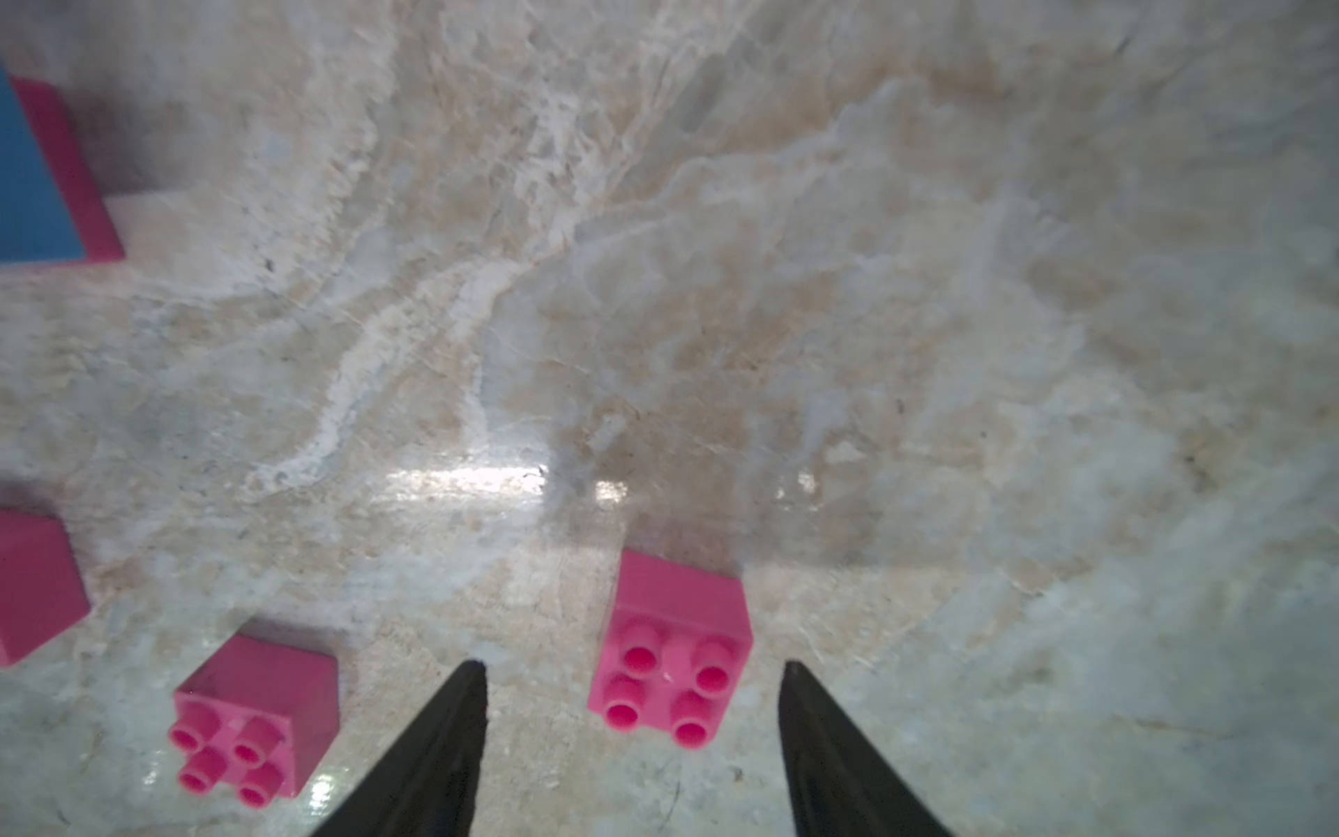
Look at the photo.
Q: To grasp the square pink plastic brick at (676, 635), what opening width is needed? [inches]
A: 1.2 in
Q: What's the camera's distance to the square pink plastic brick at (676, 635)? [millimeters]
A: 102 mm
